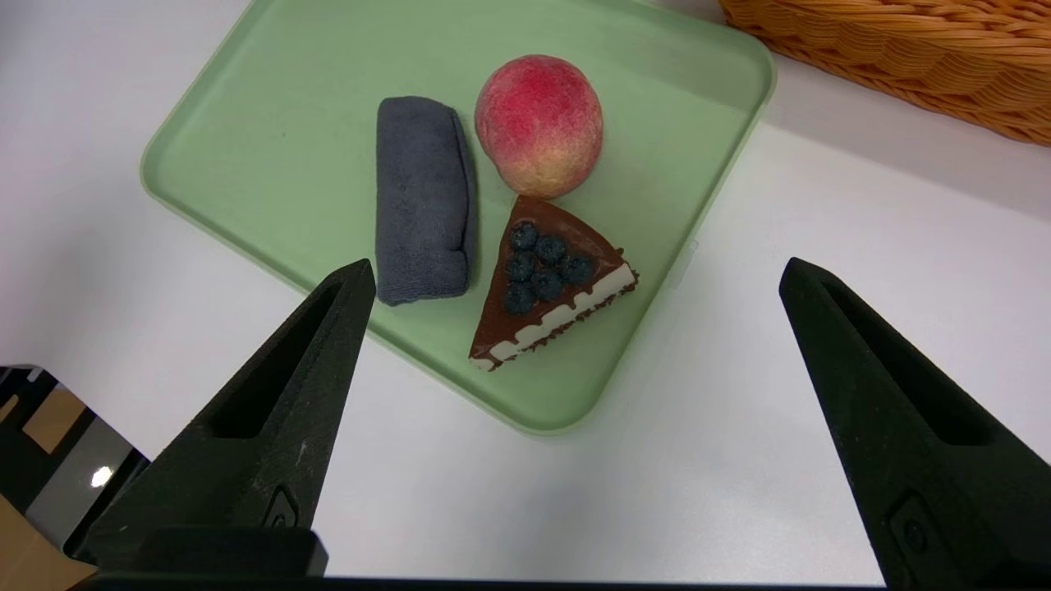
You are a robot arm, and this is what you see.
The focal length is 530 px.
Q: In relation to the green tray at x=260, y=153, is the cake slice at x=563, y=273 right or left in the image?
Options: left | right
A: right
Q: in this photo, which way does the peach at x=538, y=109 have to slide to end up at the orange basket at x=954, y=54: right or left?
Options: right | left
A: right
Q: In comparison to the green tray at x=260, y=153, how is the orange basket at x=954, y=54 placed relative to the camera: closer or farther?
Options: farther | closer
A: closer
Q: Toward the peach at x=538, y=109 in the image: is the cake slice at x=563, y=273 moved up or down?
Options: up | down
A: up
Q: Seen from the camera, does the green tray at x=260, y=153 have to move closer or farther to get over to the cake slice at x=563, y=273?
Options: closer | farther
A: closer
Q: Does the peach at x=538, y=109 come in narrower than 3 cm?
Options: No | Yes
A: No
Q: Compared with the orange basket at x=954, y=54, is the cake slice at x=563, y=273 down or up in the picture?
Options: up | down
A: down
